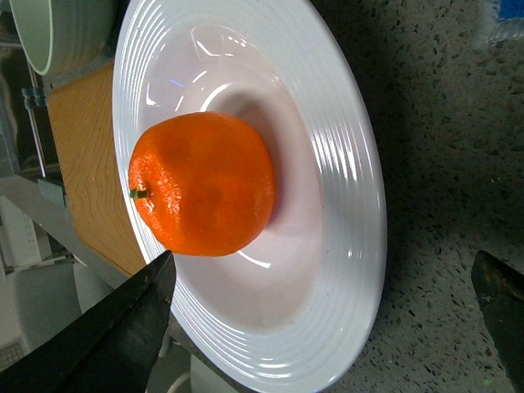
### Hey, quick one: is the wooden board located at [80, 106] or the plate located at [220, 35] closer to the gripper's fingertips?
plate

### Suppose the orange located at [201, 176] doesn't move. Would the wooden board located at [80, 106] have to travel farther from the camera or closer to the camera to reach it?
closer

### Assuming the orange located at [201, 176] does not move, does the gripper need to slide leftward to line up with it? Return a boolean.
true

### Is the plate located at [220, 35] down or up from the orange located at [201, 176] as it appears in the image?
up

